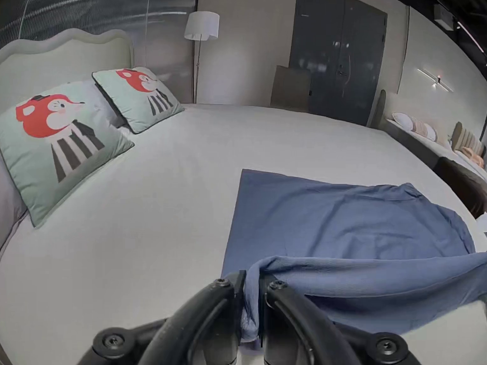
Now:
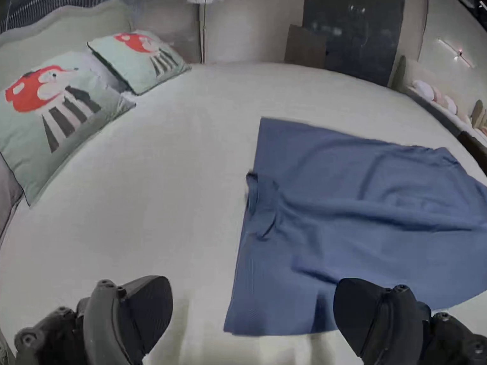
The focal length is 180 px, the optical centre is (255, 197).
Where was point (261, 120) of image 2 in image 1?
[242, 172]
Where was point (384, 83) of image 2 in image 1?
[364, 120]
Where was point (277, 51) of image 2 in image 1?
[264, 90]
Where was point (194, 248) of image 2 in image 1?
[187, 276]
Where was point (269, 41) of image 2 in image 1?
[258, 80]
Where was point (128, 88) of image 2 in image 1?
[127, 125]
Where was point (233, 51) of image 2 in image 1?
[224, 89]
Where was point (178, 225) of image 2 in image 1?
[175, 258]
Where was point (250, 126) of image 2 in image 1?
[232, 177]
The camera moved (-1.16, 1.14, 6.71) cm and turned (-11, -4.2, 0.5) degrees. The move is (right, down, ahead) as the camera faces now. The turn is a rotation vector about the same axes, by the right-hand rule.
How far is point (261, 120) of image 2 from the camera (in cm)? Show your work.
Match in image 1: (242, 172)
Lens distortion: too large to triangulate
Depth by eye ≈ 32.7 cm
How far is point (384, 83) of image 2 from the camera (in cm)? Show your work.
Match in image 1: (364, 120)
Lens distortion: too large to triangulate
Depth by eye ≈ 194.2 cm
